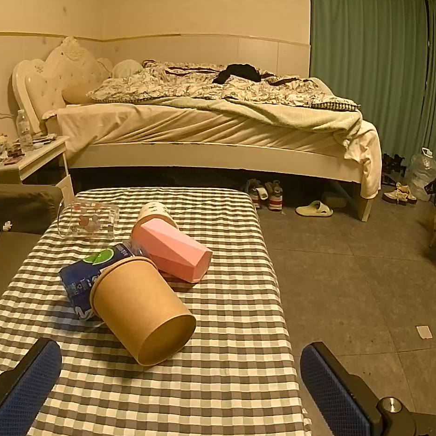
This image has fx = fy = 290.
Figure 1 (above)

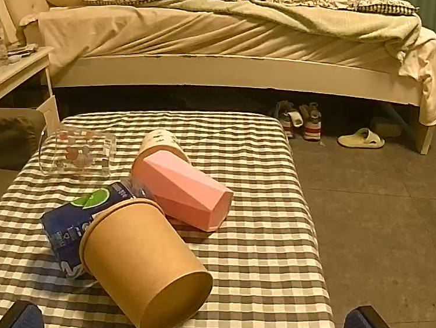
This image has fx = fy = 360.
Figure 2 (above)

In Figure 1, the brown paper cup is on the left.
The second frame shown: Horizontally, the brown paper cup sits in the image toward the left.
